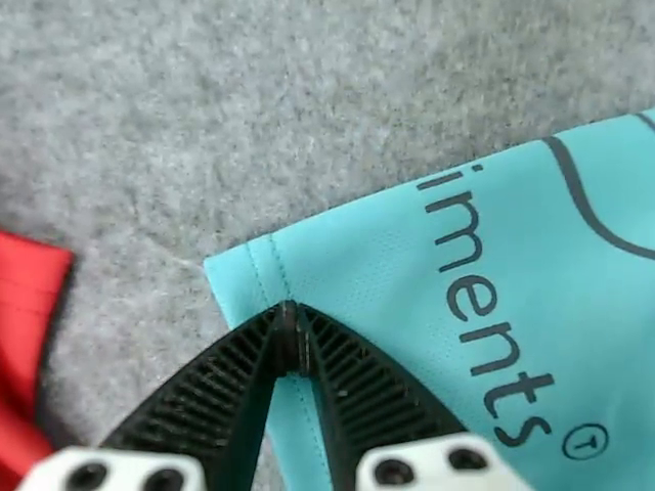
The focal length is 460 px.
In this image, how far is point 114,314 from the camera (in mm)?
126

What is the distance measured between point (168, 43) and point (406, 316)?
10.6cm

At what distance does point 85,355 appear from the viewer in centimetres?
12.6

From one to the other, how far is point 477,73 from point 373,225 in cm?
5.6

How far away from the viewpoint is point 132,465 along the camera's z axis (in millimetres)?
71

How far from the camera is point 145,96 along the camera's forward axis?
0.14m

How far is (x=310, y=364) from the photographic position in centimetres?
10.8

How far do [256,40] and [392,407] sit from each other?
4.32 inches

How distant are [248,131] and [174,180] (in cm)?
2.6

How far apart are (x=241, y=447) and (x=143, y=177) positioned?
0.276 ft

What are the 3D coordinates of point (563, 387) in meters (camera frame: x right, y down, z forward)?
(0.062, 0.037, 0.118)

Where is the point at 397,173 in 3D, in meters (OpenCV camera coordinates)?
(0.023, -0.019, 0.133)

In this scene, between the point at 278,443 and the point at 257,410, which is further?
the point at 278,443

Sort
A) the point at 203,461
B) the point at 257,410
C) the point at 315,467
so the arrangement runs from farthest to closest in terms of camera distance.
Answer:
the point at 315,467
the point at 257,410
the point at 203,461

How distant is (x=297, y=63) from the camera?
0.14 metres

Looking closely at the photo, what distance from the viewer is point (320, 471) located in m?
0.12

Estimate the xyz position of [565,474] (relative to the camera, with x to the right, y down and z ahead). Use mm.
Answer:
(63, 60, 118)

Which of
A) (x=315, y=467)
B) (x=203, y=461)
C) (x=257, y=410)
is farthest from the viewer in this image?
(x=315, y=467)

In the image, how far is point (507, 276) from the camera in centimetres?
12.0

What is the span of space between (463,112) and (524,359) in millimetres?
69

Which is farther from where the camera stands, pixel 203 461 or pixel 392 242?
pixel 392 242

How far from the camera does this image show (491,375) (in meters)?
0.12

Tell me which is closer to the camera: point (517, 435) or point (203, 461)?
point (203, 461)
